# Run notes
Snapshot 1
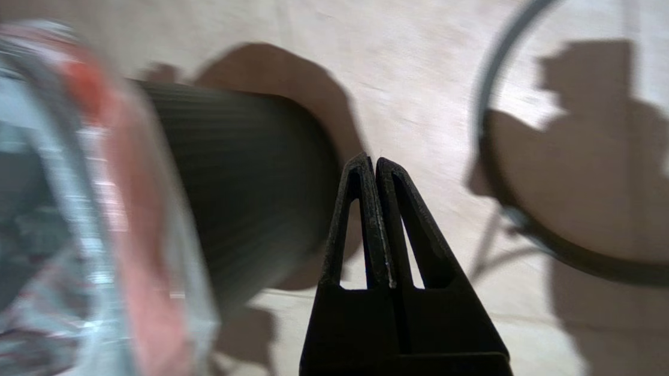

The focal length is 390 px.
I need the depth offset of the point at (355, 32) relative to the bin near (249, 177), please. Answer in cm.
8.1cm

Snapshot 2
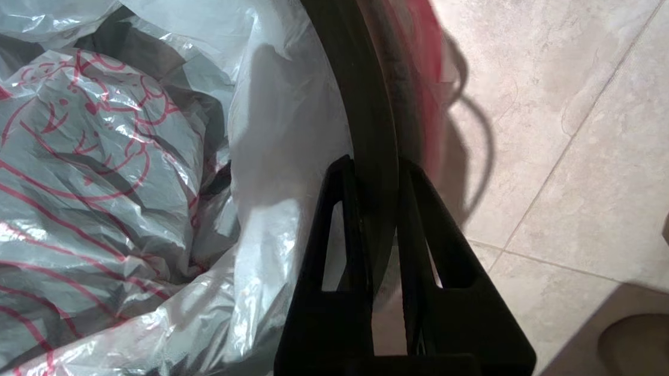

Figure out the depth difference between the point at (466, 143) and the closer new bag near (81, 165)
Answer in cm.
18.4cm

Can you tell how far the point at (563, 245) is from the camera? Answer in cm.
46.8cm

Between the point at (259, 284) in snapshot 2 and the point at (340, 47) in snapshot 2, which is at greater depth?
the point at (259, 284) in snapshot 2

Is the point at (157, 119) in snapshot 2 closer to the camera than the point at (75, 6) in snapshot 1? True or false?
true

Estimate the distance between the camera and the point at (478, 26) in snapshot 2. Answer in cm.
35.1cm

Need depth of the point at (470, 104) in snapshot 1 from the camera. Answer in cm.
34.0cm

